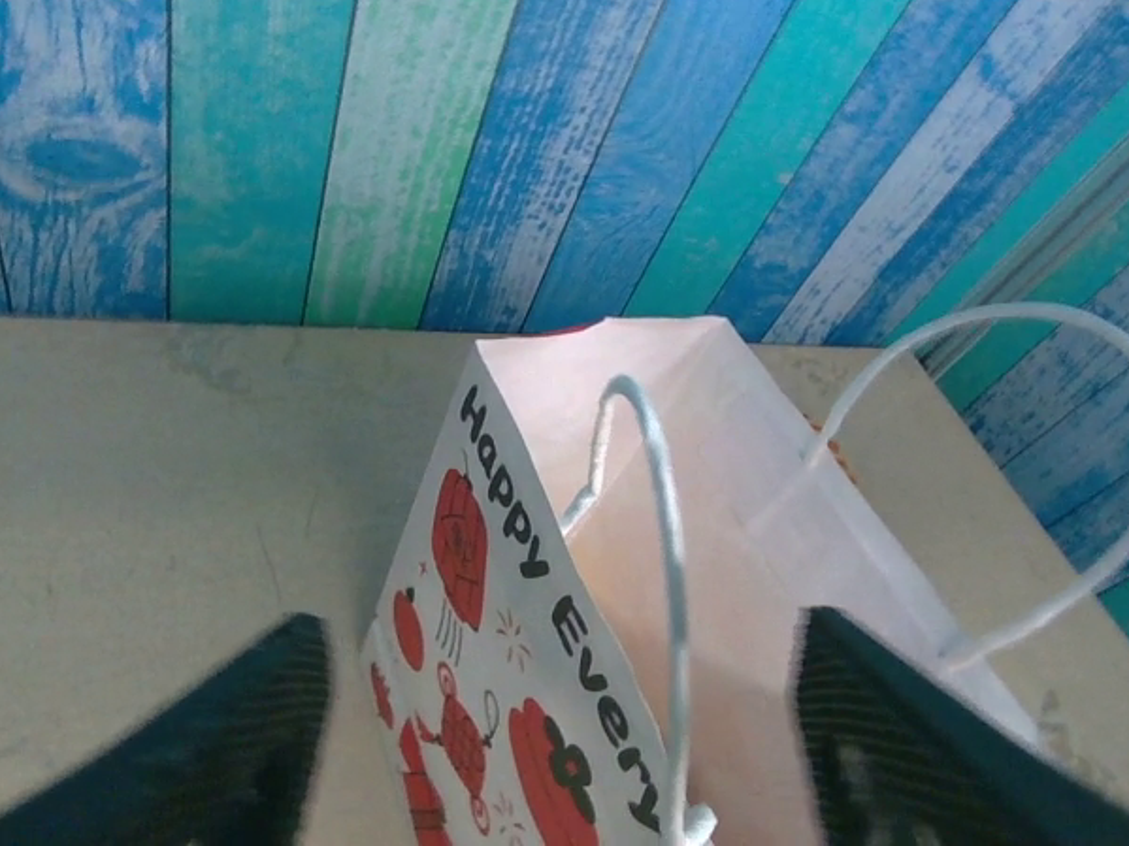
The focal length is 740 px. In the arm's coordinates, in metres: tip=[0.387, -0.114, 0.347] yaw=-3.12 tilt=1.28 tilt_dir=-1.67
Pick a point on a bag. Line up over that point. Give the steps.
Bag: pixel (519, 647)
Spot straight below the gripper: below the picture
Error right in the picture ≈ 0.033 m
Error up in the picture ≈ 0.062 m
Picture right, in the arm's axes = (cos(yaw), sin(yaw)) = (cos(-3.12), sin(-3.12)) = (-1.000, -0.022)
Picture up, in the arm's axes = (-sin(yaw), cos(yaw)) = (0.022, -1.000)
Move = error right × picture right + error up × picture up = 0.033 × (-1.000, -0.022) + 0.062 × (0.022, -1.000) = (-0.032, -0.063) m
Target = tip + move = (0.387, -0.114) + (-0.032, -0.063) = (0.355, -0.177) m
Distance to move = √((-0.032)² + (-0.063)²) = 0.071 m
Lined up before moving (within 0.02 m)? 0.071 ≥ 0.02, so no
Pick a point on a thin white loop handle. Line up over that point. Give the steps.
Thin white loop handle: pixel (698, 818)
Spot straight below the gripper: below the picture
Error right in the picture ≈ 0.064 m
Error up in the picture ≈ 0.006 m
Picture right, in the arm's axes = (cos(yaw), sin(yaw)) = (cos(-3.12), sin(-3.12)) = (-1.000, -0.022)
Picture up, in the arm's axes = (-sin(yaw), cos(yaw)) = (0.022, -1.000)
Move = error right × picture right + error up × picture up = 0.064 × (-1.000, -0.022) + 0.006 × (0.022, -1.000) = (-0.064, -0.007) m
Target = tip + move = (0.387, -0.114) + (-0.064, -0.007) = (0.323, -0.121) m
Distance to move = √((-0.064)² + (-0.007)²) = 0.064 m
Lined up before moving (within 0.02 m)? 0.064 ≥ 0.02, so no
